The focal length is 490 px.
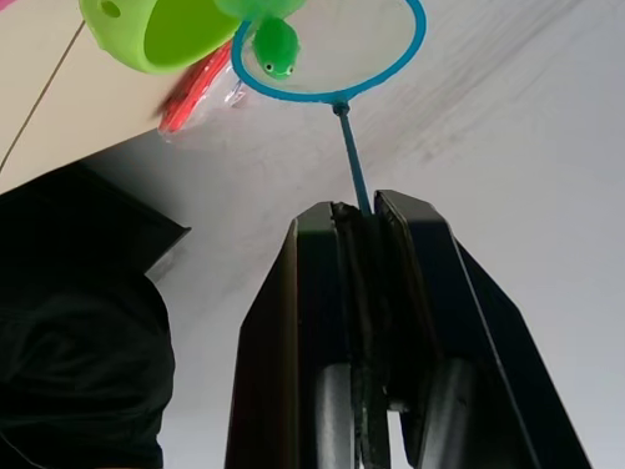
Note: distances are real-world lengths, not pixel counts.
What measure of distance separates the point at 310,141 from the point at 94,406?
55.9 centimetres

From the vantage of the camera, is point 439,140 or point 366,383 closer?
point 366,383

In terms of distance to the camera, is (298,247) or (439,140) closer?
(298,247)

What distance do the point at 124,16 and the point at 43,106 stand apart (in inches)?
7.79

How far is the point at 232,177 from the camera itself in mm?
864

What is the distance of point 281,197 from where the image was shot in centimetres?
85.2

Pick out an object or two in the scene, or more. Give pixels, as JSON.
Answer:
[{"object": "green fish", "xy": [276, 40]}]

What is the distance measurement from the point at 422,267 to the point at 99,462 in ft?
3.018

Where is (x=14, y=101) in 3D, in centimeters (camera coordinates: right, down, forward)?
(-18.3, -8.2, 29.7)

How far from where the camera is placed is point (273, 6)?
0.589ft

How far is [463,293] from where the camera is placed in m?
0.065

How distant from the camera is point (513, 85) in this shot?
652 mm

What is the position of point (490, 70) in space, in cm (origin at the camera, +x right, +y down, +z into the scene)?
(24.3, -22.4, 65.6)

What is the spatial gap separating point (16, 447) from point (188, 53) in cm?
81.9

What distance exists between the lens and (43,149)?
0.388 m

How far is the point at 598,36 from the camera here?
599 mm

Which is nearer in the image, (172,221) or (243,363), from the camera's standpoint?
(243,363)

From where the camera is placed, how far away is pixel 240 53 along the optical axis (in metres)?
0.165
